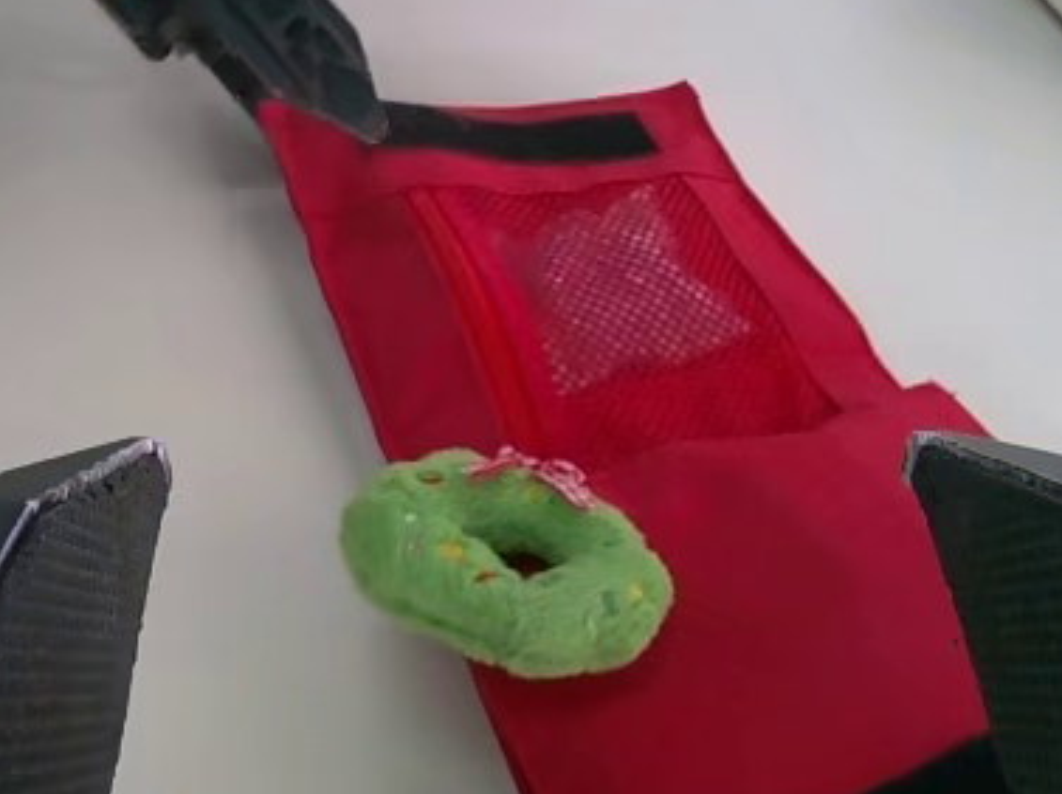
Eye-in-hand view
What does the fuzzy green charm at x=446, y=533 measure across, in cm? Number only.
7.6
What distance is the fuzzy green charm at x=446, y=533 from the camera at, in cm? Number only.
26.4
